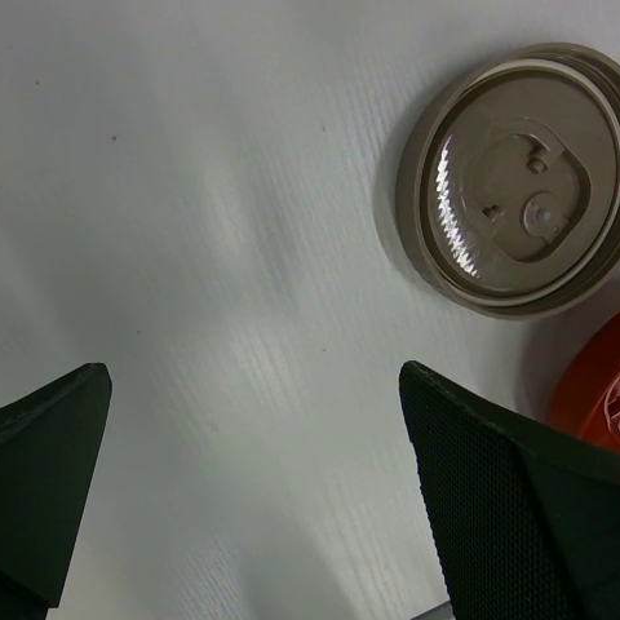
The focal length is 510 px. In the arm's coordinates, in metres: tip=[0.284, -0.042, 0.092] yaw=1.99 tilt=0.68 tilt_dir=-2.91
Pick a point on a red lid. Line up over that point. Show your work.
Red lid: at (603, 397)
Spot straight below the gripper: (226, 319)
Offset right in the image ~ 0.163 m
Offset up in the image ~ -0.033 m
Image right, in the arm's axes = (cos(yaw), sin(yaw)) = (cos(1.99), sin(1.99)) = (-0.407, 0.913)
Image up, in the arm's axes = (-sin(yaw), cos(yaw)) = (-0.913, -0.407)
Move = offset right * image right + offset up * image up = 0.163 * (-0.407, 0.913) + (-0.033) * (-0.913, -0.407) = (-0.036, 0.162) m
Target = tip + move = (0.284, -0.042) + (-0.036, 0.162) = (0.248, 0.120) m
Length of the move = sqrt((-0.036)**2 + 0.162**2) = 0.166 m
Lined up already (within 0.02 m)? 0.166 >= 0.02, so no
